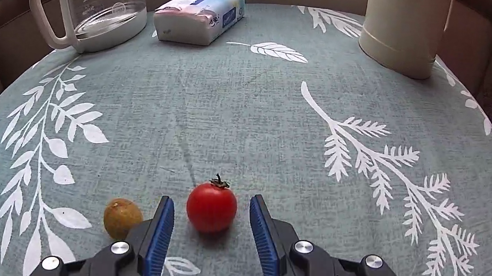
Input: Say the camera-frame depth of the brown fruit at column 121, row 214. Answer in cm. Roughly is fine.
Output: 13
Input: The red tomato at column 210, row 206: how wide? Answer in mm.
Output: 29
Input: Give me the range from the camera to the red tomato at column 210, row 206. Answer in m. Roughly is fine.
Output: 0.13
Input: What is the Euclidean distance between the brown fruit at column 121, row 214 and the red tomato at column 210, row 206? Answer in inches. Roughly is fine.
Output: 2
